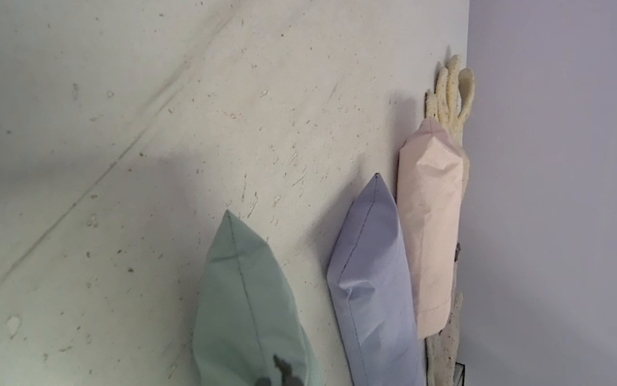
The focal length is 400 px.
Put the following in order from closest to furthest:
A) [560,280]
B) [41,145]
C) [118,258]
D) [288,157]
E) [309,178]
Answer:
[41,145]
[118,258]
[288,157]
[309,178]
[560,280]

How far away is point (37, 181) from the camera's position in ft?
0.358

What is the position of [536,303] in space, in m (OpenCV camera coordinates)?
(0.333, 0.151, 0.626)

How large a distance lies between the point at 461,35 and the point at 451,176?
0.235 meters

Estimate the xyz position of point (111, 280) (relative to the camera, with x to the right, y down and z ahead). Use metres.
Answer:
(-0.066, 0.027, 0.133)

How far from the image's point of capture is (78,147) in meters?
0.117

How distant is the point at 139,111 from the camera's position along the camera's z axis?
133 millimetres

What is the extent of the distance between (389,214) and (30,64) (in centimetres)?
21.7

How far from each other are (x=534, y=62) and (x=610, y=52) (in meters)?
0.077

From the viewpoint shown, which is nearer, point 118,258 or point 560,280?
point 118,258

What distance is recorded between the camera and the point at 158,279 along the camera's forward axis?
0.492ft

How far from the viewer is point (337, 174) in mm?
261

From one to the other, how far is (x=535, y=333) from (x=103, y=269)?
2.210 ft

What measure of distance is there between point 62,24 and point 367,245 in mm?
194

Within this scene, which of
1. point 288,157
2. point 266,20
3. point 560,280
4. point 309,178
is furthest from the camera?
point 560,280

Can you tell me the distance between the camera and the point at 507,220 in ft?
2.013

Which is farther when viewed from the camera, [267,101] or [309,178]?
[309,178]

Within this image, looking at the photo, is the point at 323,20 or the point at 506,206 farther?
the point at 506,206

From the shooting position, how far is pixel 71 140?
0.115 metres

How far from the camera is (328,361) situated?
0.926 feet

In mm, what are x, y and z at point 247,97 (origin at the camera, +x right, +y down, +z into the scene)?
(-28, -40, 179)

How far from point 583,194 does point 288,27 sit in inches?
20.44

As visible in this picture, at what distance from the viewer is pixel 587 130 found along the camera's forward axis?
532mm
